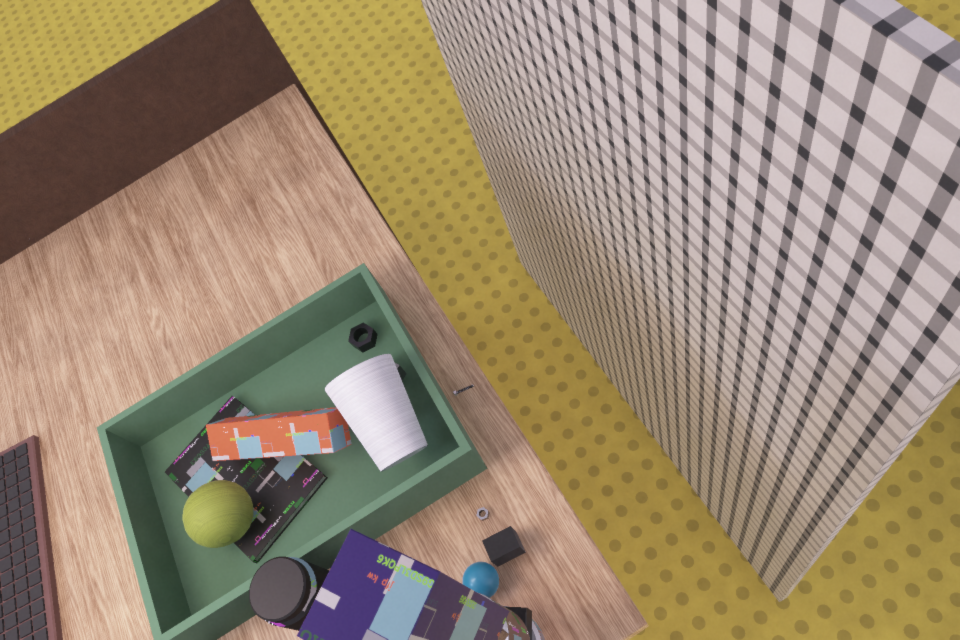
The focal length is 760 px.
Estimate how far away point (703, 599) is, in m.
1.593
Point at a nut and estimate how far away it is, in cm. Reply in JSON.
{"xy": [367, 341], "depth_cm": 99.2}
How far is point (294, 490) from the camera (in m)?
0.926
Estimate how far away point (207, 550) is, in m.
0.931
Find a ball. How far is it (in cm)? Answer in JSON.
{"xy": [481, 578], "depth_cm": 80.0}
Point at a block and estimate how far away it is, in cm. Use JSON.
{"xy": [503, 546], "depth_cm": 81.5}
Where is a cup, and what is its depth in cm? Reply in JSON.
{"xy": [378, 410], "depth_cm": 83.3}
